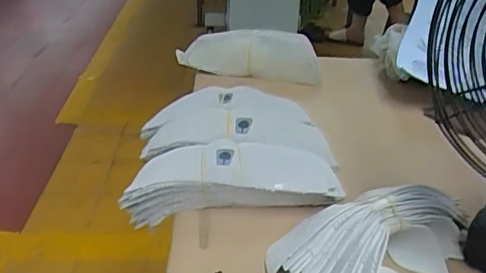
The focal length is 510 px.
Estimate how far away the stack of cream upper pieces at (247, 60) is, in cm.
77.6
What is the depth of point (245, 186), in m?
0.486
